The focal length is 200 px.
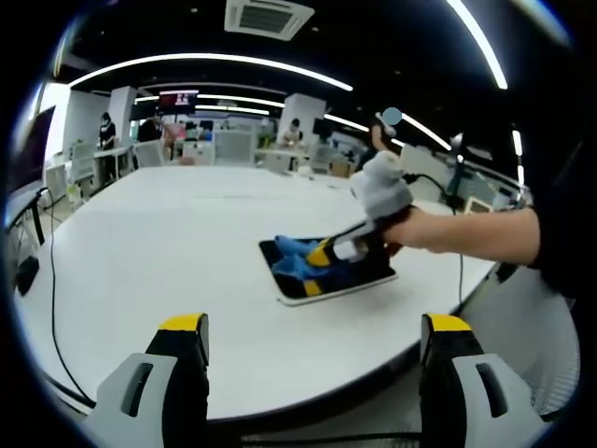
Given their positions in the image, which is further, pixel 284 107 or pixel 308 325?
pixel 284 107

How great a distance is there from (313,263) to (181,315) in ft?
0.67

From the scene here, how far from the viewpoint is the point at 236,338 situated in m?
0.18

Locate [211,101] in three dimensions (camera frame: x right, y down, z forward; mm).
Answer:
(-2824, -3618, 4318)

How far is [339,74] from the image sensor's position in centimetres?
334.5

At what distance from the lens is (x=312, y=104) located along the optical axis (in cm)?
470.6

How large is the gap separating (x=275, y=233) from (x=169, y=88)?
239.63 inches

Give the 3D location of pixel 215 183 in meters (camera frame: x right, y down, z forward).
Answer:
(-0.380, -0.177, 0.718)

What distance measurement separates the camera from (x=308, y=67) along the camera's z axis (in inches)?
131.82

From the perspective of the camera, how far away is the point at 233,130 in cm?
162.7

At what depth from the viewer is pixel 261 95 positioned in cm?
462.6

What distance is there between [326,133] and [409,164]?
135.66 inches

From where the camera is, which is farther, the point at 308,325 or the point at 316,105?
the point at 316,105

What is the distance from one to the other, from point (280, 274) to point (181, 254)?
17.5 cm

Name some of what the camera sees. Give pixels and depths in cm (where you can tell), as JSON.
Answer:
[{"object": "big white table", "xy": [169, 243], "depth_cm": 30.1}, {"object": "black cable", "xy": [53, 308]}, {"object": "dark rectangular mirror", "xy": [368, 273]}, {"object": "blue cloth", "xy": [298, 252], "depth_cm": 31.7}]

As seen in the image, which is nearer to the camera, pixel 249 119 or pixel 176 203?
pixel 176 203

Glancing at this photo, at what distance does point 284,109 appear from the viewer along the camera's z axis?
4747 millimetres

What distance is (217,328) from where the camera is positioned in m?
0.18
